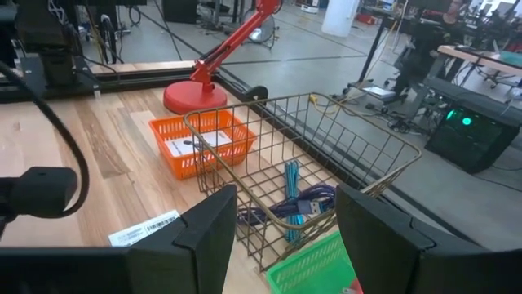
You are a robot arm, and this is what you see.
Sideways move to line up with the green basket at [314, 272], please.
Right 2.0 in

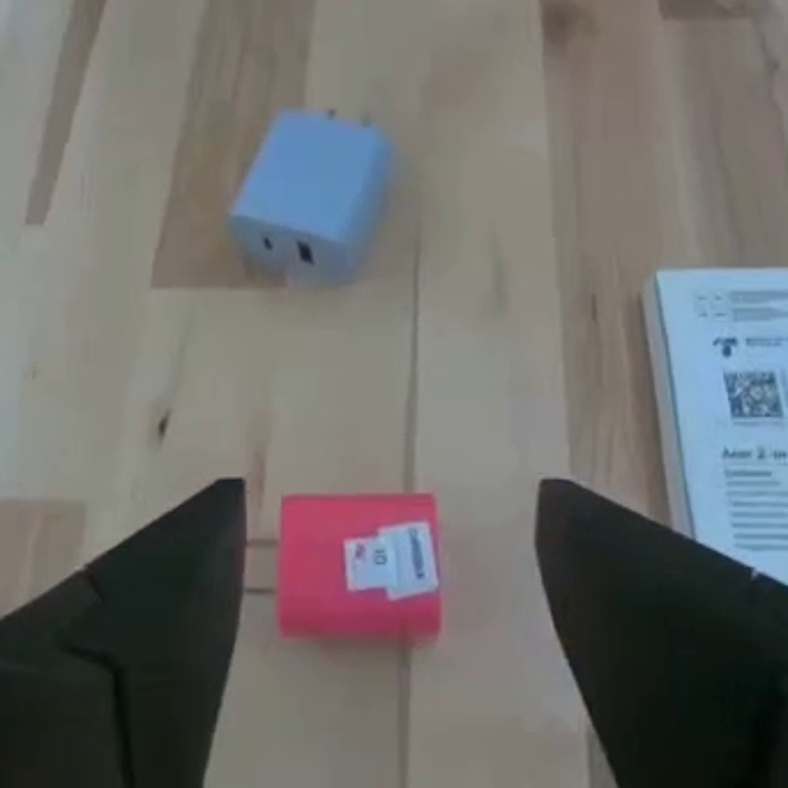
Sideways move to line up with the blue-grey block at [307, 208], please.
Left 0.6 in

